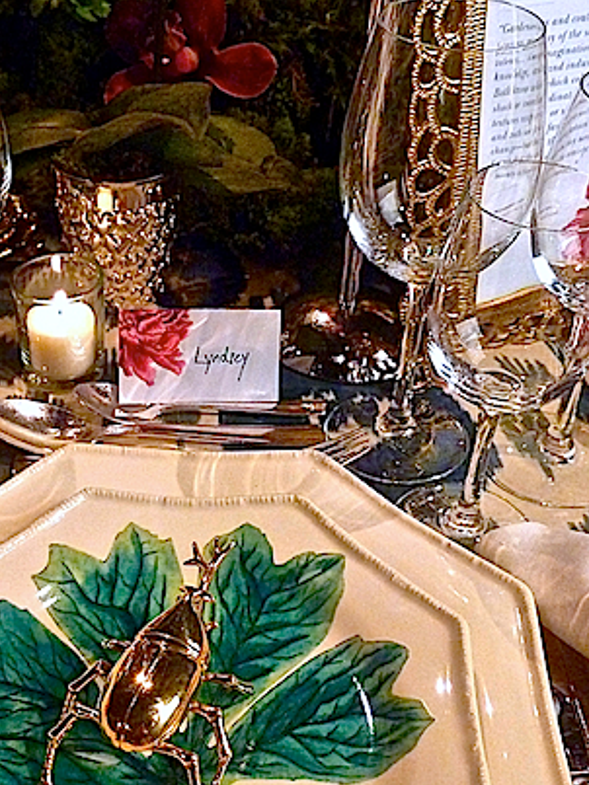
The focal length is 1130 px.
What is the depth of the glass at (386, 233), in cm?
53.2
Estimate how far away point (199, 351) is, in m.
0.605
